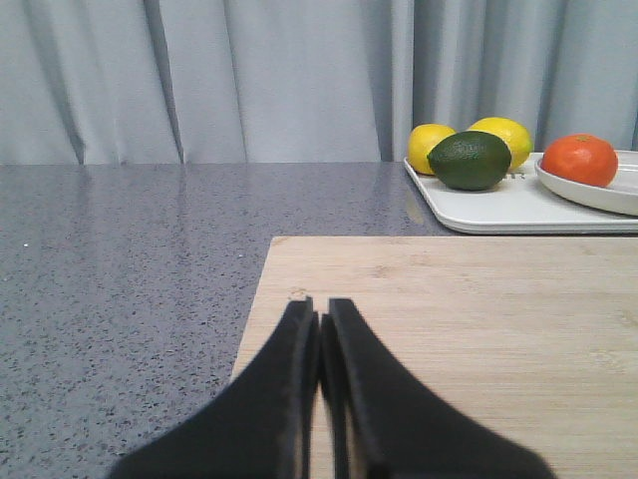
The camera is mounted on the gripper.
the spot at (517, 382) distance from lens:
22.4 centimeters.
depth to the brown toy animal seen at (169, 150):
Not in frame.
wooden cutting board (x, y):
(478, 319)
